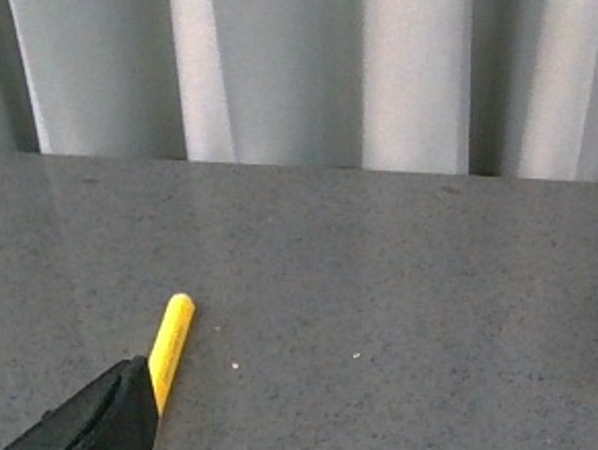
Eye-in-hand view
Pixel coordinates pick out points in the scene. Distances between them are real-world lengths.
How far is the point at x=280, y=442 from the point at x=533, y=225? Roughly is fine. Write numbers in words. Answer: twenty-eight centimetres
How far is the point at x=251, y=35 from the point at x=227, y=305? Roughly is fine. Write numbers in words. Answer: twenty-one centimetres
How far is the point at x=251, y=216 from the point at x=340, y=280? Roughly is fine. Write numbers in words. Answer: eleven centimetres
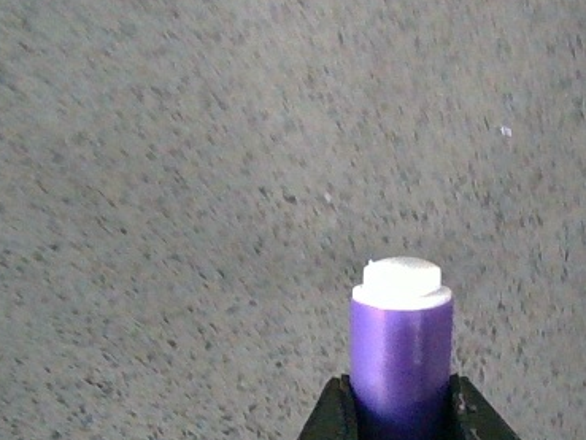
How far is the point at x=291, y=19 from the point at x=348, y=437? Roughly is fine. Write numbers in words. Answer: twenty centimetres
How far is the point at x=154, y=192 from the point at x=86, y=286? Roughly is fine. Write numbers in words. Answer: four centimetres
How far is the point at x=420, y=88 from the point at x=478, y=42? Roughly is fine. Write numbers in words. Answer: three centimetres
